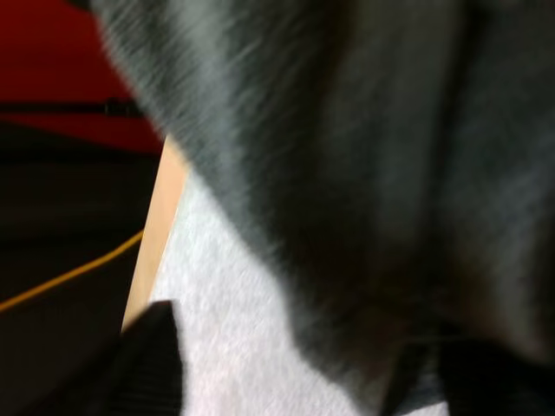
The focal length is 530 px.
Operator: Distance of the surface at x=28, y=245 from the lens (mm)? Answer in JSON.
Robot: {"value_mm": 1095}
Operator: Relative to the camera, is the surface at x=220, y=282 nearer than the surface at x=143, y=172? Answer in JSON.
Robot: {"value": true}
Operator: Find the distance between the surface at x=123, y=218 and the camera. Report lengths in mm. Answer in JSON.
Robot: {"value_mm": 1149}
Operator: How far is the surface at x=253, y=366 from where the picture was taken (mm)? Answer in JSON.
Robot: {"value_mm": 278}
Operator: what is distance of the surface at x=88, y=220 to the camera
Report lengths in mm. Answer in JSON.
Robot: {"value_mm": 1119}
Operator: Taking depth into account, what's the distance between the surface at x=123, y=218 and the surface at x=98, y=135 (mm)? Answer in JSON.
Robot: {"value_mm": 183}
